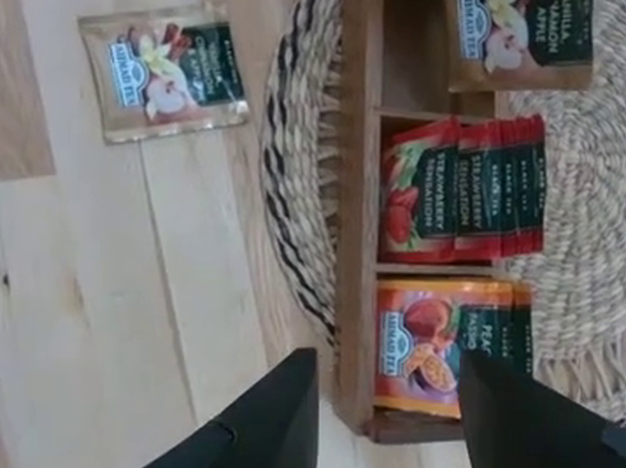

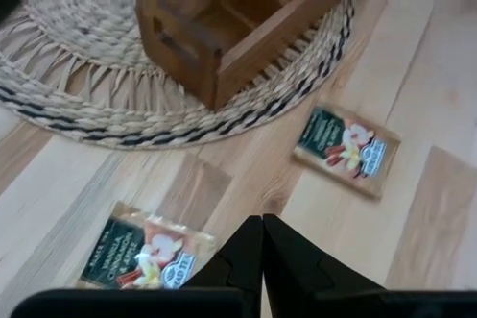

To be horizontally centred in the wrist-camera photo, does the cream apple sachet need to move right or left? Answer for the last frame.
left
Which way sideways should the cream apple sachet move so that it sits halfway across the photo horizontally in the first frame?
right
